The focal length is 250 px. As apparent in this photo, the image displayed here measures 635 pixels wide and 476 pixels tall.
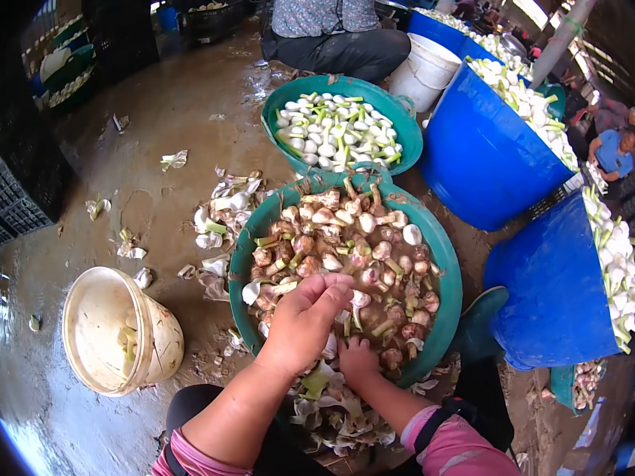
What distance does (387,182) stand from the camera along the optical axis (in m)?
0.639

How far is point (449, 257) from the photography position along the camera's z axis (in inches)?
22.72

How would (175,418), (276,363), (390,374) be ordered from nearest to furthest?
1. (276,363)
2. (175,418)
3. (390,374)

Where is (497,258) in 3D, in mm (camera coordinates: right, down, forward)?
(640, 71, 708)

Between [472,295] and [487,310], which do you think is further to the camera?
[472,295]

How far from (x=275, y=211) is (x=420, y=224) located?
0.388m

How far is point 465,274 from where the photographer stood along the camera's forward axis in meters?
0.762

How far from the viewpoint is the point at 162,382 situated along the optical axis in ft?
1.595

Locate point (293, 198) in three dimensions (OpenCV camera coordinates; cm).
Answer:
(-5.9, -9.8, 60.7)

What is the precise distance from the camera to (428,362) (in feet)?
1.488

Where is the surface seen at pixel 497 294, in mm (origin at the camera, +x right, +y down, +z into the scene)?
(542, 169, 584)

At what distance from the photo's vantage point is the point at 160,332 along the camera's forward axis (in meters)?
0.419

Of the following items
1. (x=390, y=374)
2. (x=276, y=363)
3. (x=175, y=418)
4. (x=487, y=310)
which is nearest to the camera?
(x=276, y=363)

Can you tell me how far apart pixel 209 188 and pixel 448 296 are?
31.73 inches

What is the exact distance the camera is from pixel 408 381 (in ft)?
1.389

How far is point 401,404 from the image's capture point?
0.317 metres

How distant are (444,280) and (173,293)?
0.752 m

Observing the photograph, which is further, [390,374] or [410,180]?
[410,180]

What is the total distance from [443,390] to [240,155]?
42.02 inches

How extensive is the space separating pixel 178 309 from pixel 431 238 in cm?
73.4

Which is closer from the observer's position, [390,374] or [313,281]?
[313,281]

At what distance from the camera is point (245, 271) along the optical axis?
51.8cm

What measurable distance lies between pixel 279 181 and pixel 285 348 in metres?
0.705
